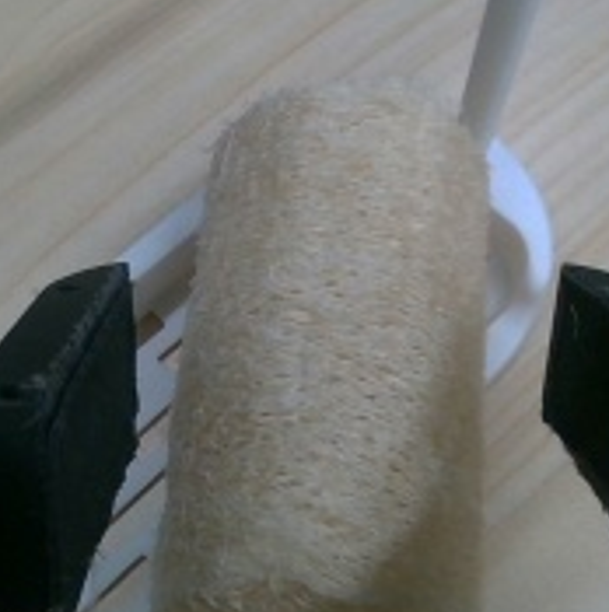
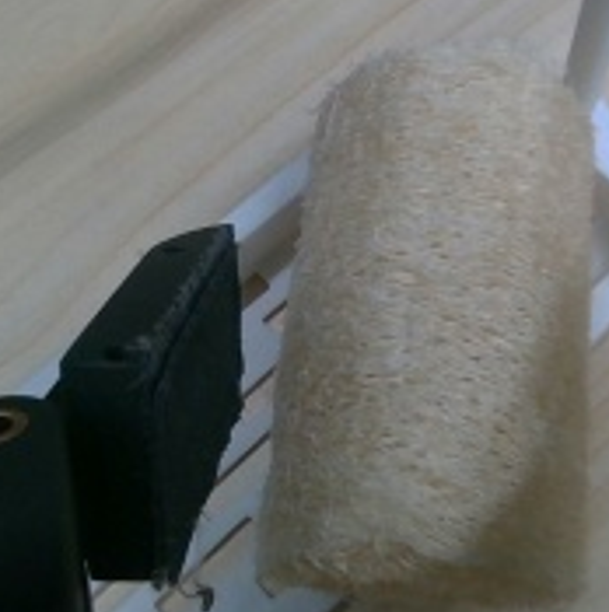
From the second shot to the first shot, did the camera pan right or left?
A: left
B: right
B
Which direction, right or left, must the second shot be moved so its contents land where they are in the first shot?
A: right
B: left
B
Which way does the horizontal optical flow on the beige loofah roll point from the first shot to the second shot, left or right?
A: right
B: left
A
